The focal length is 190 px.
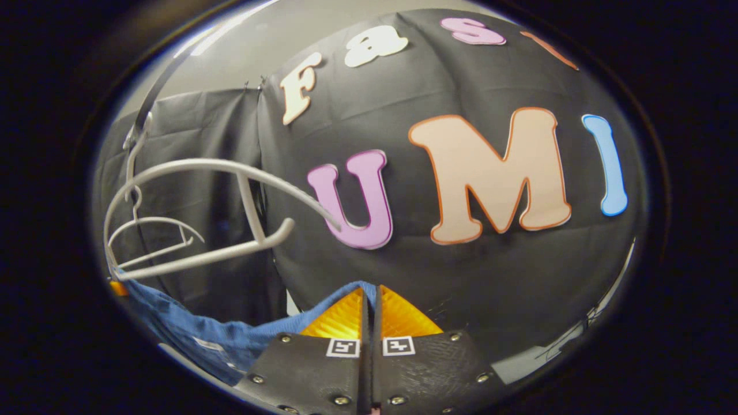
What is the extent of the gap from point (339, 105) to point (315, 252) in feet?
1.891

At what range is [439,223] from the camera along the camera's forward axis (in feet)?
1.272

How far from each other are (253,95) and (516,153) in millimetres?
1258

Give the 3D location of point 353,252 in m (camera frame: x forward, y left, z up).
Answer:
(0.552, 0.053, -0.139)

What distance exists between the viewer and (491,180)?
11.99 inches

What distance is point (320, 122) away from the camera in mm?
507

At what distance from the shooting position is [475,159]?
31.0cm

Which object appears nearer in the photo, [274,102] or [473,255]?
[473,255]

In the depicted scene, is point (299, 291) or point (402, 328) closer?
point (402, 328)

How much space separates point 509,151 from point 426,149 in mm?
182

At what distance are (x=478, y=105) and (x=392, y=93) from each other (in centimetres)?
21.8

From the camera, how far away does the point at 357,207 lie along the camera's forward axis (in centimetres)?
50.6

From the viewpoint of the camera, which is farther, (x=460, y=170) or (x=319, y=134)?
(x=319, y=134)

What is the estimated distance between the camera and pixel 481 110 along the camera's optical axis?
286mm

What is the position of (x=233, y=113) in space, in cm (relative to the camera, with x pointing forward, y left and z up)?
(61.6, 71.6, 58.3)

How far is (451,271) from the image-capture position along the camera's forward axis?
40.3cm

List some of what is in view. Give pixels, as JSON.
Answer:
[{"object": "hanger", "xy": [219, 204]}]

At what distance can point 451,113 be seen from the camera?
1.057 feet
